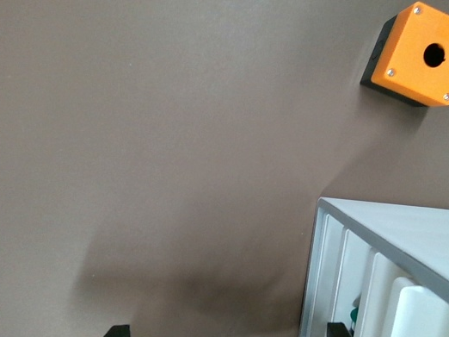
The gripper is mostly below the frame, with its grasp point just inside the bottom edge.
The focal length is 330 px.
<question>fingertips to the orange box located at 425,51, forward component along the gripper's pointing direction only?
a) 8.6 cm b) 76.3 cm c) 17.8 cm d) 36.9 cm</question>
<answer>c)</answer>
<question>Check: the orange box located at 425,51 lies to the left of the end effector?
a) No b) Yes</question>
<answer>a)</answer>
